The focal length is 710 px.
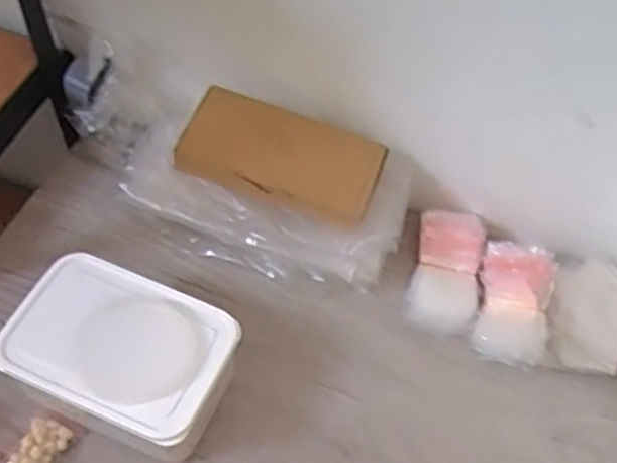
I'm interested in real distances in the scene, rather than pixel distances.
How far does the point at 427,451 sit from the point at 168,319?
10.75 inches

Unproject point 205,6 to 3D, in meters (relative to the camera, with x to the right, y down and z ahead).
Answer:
(-0.127, -0.277, 0.874)

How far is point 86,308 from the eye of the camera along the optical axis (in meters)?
0.63

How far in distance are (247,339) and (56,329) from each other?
0.634 feet

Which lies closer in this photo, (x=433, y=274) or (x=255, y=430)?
(x=255, y=430)

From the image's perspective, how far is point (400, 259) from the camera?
0.78 m

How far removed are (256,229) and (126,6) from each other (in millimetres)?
321

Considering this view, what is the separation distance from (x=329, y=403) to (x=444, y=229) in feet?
0.75

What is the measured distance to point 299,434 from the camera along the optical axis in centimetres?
67.2

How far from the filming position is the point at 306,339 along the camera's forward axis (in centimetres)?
73.7

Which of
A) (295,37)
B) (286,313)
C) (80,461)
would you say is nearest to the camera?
(80,461)

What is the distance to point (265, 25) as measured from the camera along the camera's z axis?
0.90 meters

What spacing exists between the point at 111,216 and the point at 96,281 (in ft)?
0.58

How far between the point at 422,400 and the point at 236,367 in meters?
0.19

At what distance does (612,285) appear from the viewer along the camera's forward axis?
2.401 ft

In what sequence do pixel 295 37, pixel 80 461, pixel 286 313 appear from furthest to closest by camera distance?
1. pixel 295 37
2. pixel 286 313
3. pixel 80 461

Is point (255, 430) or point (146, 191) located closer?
point (255, 430)

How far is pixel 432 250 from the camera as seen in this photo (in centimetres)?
77.5

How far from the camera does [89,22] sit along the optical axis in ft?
2.65

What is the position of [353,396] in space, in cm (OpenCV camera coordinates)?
(4.5, 16.5, 70.4)

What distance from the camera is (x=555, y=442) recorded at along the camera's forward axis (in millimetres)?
676

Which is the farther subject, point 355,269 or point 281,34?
point 281,34

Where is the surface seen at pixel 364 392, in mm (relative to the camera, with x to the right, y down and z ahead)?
(56, 161, 705)
